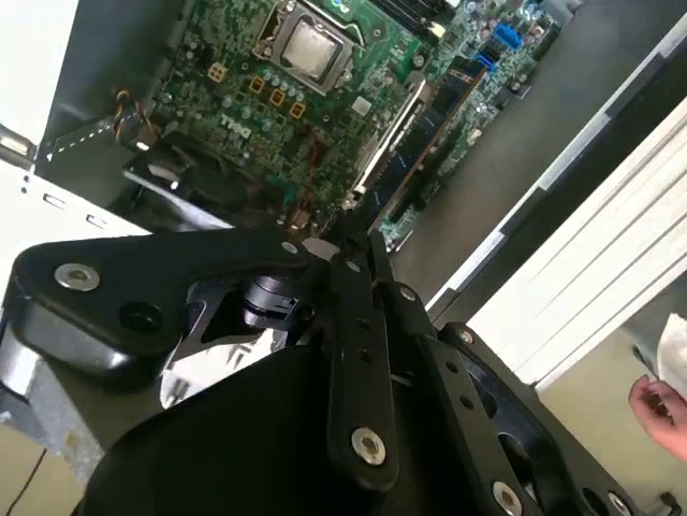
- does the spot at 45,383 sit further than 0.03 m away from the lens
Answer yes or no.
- Yes
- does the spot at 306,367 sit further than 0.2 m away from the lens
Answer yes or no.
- No
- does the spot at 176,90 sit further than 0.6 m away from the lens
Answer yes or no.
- No
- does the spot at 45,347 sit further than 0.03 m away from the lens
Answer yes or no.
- Yes
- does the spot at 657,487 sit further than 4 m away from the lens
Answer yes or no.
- No
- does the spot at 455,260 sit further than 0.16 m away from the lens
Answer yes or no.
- Yes
